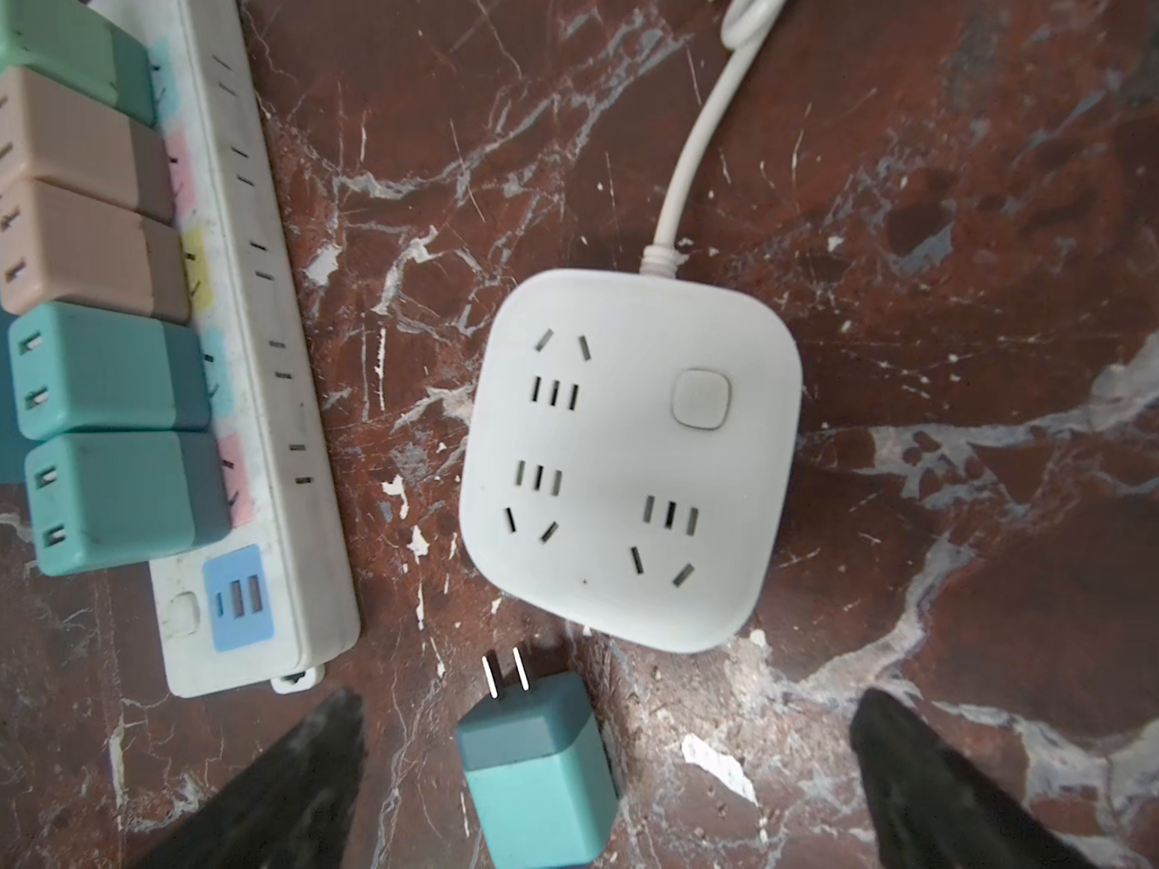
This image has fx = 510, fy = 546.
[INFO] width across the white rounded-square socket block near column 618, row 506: 10 cm
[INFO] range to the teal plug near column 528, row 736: 16 cm
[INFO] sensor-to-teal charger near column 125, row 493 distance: 17 cm
